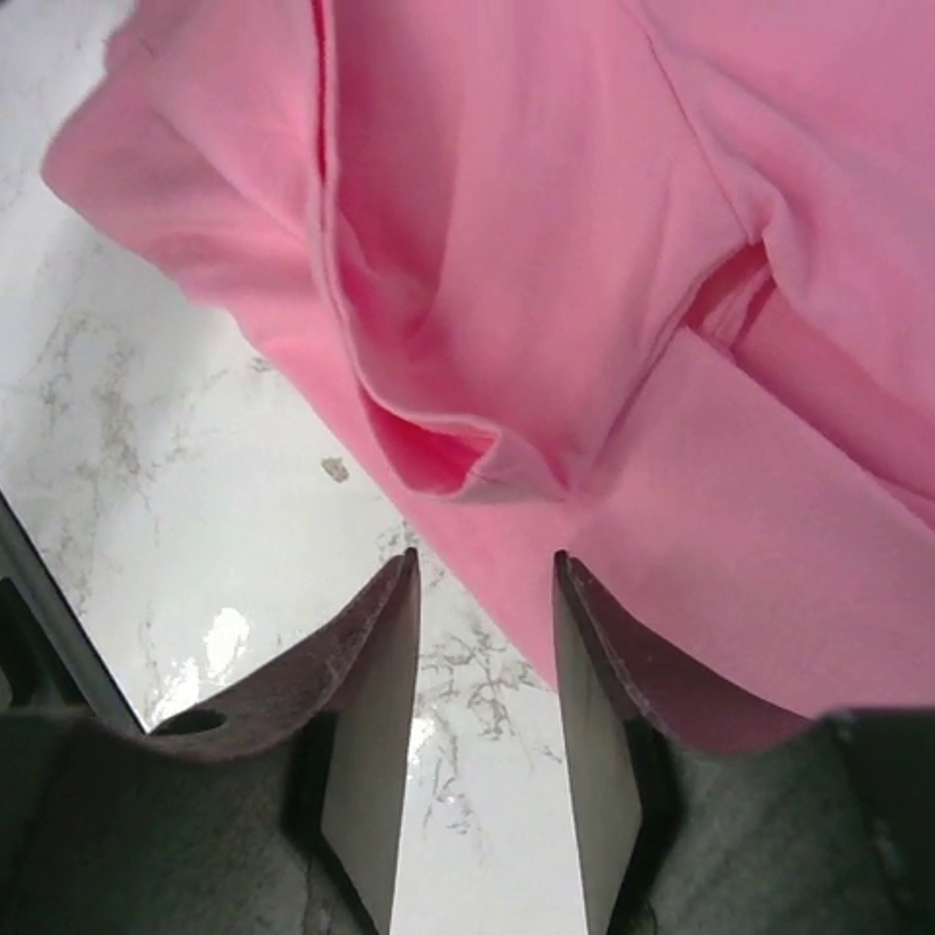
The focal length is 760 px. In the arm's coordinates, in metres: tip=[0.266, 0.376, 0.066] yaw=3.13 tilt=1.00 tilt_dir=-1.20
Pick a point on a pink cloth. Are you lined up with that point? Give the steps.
Pink cloth: pixel (717, 300)
Going straight down, the gripper lands at: (583, 557)
Gap right in the picture ≈ 0.036 m
Gap up in the picture ≈ 0.058 m
Picture right, in the arm's axes = (cos(yaw), sin(yaw)) = (cos(3.13), sin(3.13)) = (-1.000, 0.012)
Picture up, in the arm's axes = (-sin(yaw), cos(yaw)) = (-0.012, -1.000)
Move = gap right × picture right + gap up × picture up = 0.036 × (-1.000, 0.012) + 0.058 × (-0.012, -1.000) = (-0.037, -0.058) m
Goal = tip + move = (0.266, 0.376) + (-0.037, -0.058) = (0.229, 0.318) m
Length of the move = √((-0.037)² + (-0.058)²) = 0.069 m
Lined up (within 0.02 m)? 0.069 ≥ 0.02, so no
